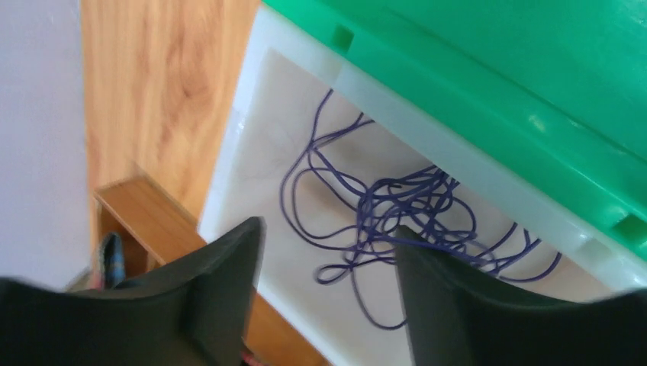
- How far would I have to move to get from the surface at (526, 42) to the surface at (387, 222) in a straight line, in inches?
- 4.3 inches
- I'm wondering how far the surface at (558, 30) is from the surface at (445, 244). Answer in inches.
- 4.4 inches
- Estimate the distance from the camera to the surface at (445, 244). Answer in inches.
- 7.1 inches
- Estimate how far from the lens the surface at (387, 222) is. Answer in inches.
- 7.5 inches
